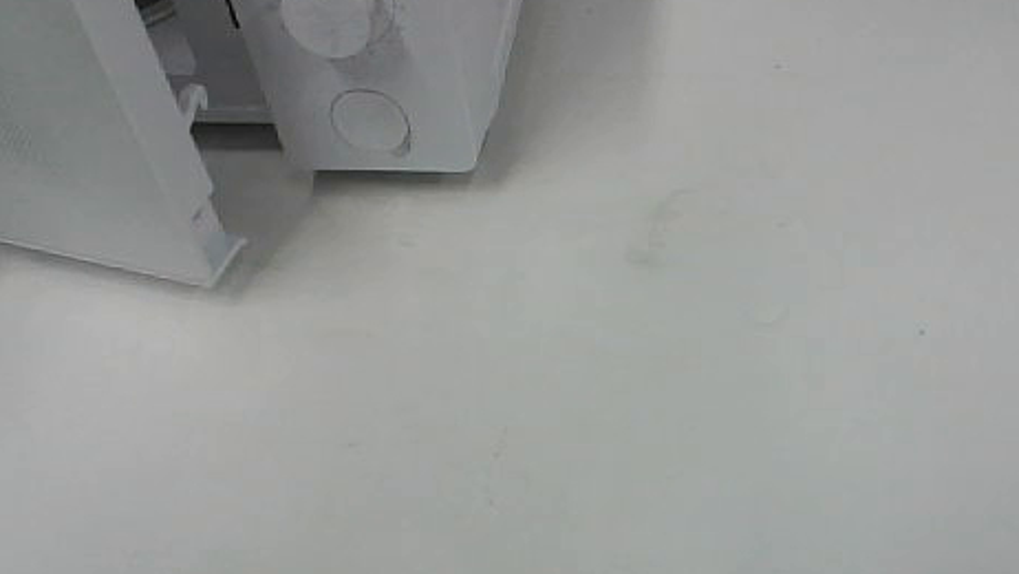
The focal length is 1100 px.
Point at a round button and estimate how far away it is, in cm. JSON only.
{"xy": [367, 118], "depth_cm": 50.6}
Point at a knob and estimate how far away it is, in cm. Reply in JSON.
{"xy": [327, 1], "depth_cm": 44.1}
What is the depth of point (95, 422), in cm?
46.0
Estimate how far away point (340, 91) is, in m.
0.496
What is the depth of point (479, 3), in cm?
51.0
